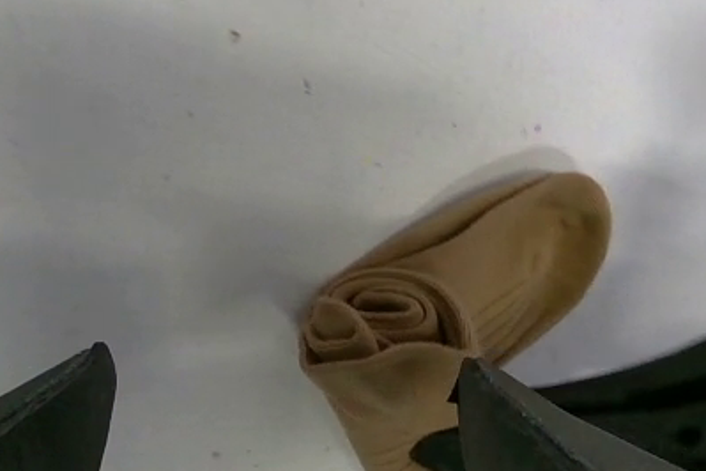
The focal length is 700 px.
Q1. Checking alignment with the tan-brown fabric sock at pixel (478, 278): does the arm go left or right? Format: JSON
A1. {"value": "right"}

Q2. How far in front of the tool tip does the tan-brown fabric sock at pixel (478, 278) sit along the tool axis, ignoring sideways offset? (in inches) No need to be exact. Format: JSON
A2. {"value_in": 3}

